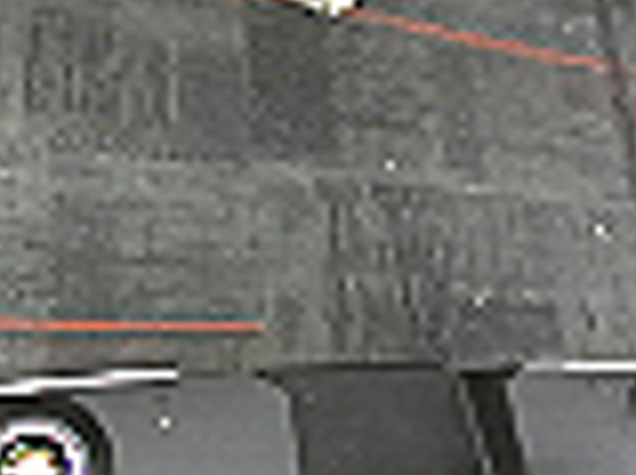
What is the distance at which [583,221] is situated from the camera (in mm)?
1080

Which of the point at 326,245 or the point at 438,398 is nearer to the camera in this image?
the point at 438,398

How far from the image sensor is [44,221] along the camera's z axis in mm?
744

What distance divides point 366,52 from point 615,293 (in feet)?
1.642

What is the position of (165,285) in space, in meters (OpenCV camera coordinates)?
(-0.165, 0.053, 0.777)

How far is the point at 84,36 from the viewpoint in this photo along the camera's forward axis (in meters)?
0.835

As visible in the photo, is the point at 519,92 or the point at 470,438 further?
the point at 519,92

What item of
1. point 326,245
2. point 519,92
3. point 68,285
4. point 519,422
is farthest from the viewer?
point 519,92

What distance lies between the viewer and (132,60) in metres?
0.850

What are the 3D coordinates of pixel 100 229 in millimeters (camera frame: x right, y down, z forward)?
(-231, -8, 767)

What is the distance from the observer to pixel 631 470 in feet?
1.993

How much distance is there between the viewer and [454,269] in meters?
0.953

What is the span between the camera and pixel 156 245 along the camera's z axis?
0.788m

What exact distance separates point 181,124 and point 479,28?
1.689ft

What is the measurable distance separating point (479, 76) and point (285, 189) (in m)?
0.384

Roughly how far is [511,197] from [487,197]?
4.3 centimetres

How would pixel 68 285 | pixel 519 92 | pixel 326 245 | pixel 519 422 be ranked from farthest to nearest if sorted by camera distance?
pixel 519 92, pixel 326 245, pixel 68 285, pixel 519 422

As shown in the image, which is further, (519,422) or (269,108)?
(269,108)

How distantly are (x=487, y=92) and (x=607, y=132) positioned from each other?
0.229 m

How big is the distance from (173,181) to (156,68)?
0.461ft

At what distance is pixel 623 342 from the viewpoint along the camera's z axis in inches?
40.77

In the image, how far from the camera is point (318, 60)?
3.178ft

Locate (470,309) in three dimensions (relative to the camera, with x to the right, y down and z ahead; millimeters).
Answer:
(199, 96, 941)
